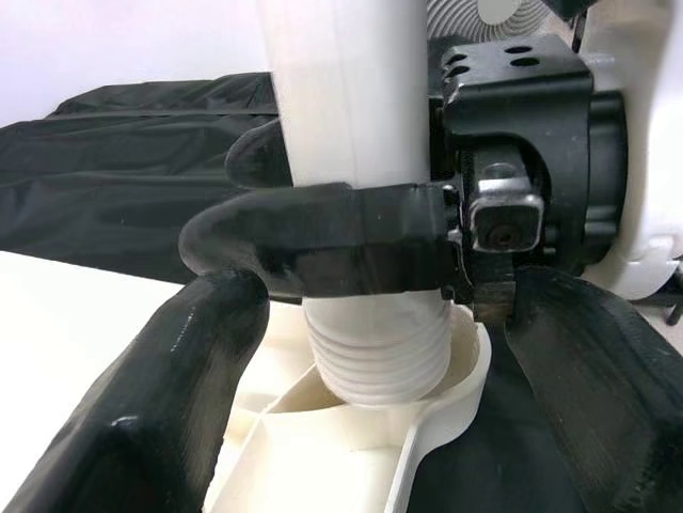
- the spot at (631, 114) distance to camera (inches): 3.4
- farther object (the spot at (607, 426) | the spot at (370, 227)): spot at (370, 227)
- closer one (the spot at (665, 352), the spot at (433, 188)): spot at (665, 352)
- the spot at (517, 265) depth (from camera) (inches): 3.7
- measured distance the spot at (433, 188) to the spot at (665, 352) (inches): 1.8
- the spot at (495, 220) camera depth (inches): 3.1
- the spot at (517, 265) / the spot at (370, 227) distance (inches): 1.4
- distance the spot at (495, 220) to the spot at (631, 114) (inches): 1.4
